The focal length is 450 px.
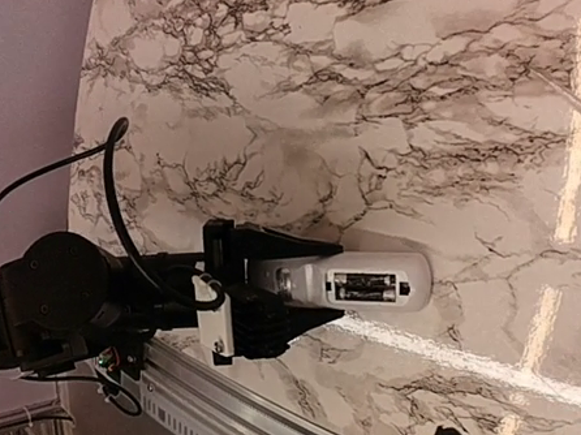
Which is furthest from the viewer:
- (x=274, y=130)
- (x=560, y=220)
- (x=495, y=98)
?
(x=274, y=130)

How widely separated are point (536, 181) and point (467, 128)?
63 millimetres

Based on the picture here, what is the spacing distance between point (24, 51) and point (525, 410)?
0.81m

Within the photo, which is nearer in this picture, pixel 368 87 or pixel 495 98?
pixel 495 98

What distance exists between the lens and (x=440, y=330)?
318 millimetres

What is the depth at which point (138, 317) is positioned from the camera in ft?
0.97

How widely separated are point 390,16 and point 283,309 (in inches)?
9.70

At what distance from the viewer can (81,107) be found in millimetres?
647

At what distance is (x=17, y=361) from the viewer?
0.916 feet

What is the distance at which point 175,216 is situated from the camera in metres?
0.50

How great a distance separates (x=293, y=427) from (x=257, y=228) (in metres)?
0.22

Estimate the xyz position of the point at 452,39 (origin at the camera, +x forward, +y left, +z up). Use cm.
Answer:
(30.2, -12.0, 13.3)

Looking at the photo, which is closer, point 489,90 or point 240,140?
point 489,90

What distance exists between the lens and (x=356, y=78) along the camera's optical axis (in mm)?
354

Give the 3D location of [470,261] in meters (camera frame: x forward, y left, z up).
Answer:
(0.303, -0.129, -0.031)

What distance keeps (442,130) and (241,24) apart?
0.785 feet

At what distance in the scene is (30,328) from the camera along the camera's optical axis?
277 mm

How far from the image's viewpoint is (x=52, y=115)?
0.68 metres

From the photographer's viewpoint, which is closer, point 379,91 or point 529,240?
point 529,240

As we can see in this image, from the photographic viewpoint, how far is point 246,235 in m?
0.31

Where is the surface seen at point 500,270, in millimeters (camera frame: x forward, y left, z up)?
(290, -147, -36)

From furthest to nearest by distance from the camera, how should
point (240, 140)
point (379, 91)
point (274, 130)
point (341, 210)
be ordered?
1. point (240, 140)
2. point (274, 130)
3. point (341, 210)
4. point (379, 91)

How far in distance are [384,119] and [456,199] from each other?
0.09m
